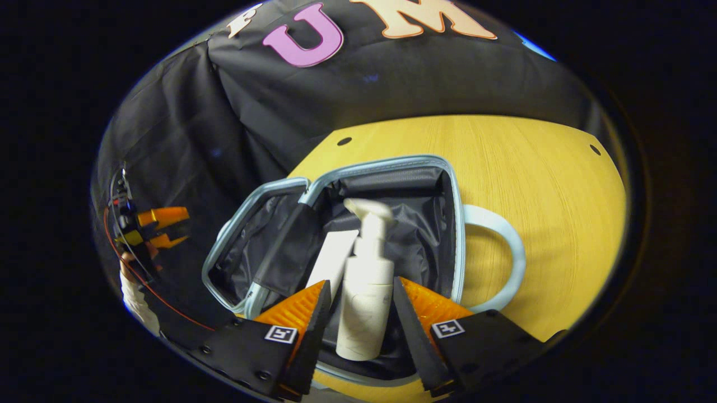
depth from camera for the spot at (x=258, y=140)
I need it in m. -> 0.779
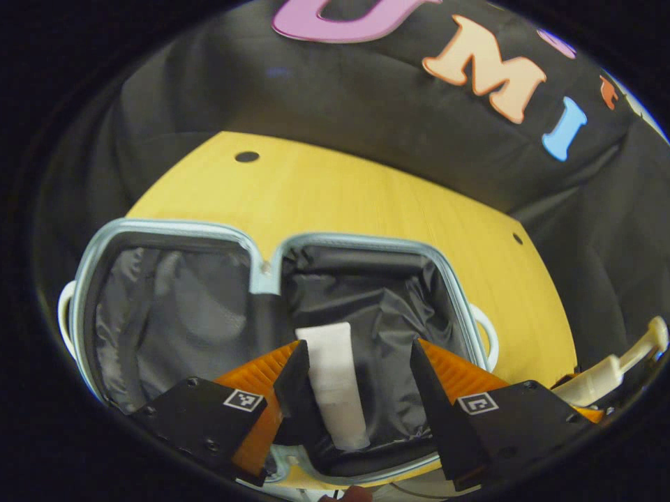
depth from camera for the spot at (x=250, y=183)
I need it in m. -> 0.371
